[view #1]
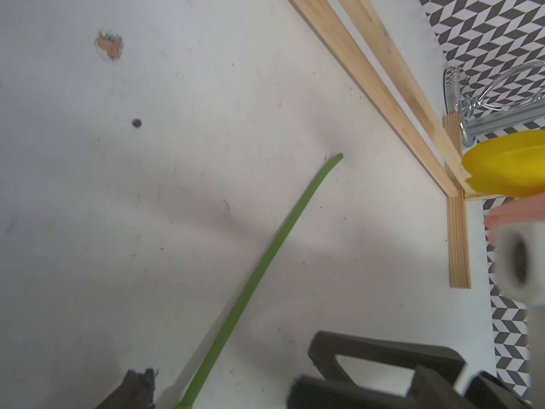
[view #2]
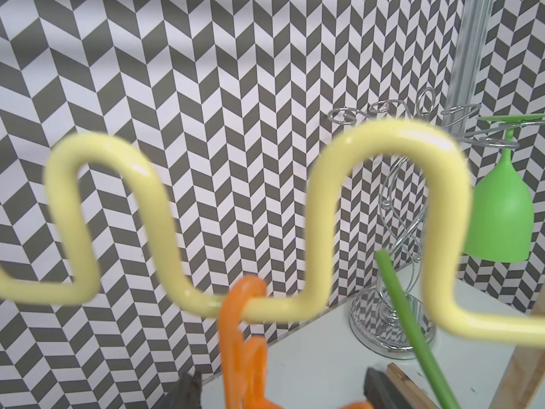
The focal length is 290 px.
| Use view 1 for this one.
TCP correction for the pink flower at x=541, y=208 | 120mm to the right, 34mm up. |
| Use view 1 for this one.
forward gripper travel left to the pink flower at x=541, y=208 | 52mm. |
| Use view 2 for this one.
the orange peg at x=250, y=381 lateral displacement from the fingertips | 5mm to the left. |
